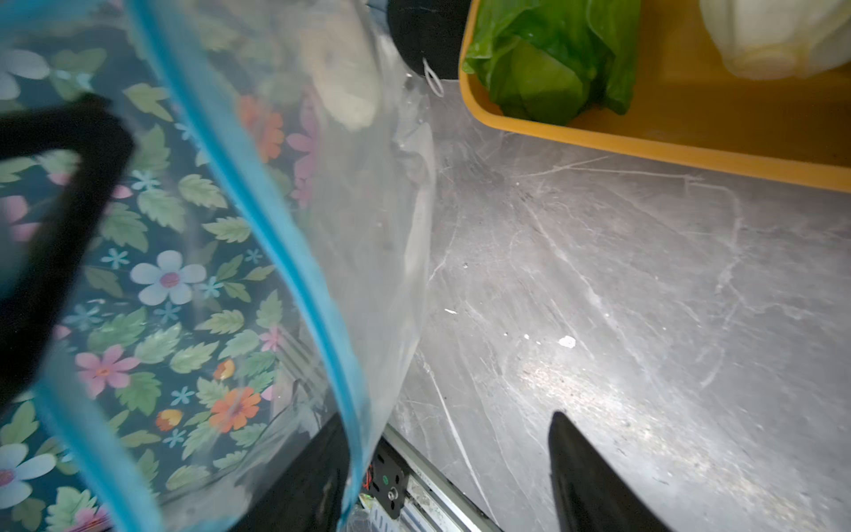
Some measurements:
Looking at the fingertips, which is closer: the cabbage at <775, 39> or the yellow tray at <704, 119>?
cabbage
